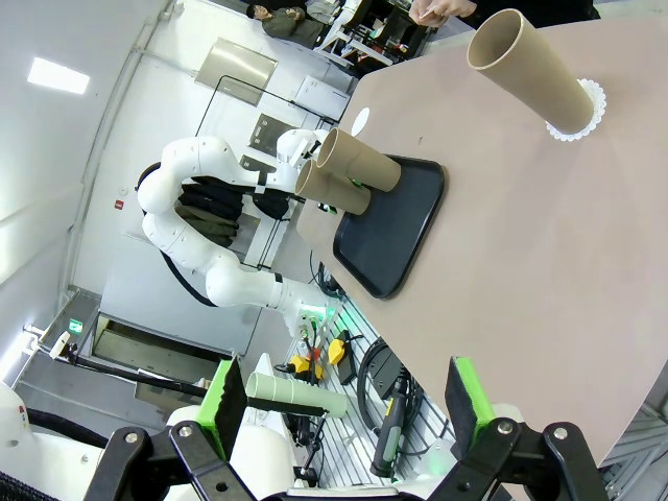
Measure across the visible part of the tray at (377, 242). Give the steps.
True size ≈ 26.8 cm
Edge pixels: (358, 280), (416, 158)
Size in the image = √((416 − 358)² + (280 − 158)²) = 135 px
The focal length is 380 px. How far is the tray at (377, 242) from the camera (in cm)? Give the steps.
Depth = focal length × true size / size in the image = 380 × 26.8 / 135 = 75.4 cm
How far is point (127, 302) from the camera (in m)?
4.13
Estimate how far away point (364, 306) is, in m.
0.72
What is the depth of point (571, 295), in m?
0.34
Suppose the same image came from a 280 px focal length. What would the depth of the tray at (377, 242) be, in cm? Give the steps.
Depth = focal length × true size / size in the image = 280 × 26.8 / 135 = 55.6 cm
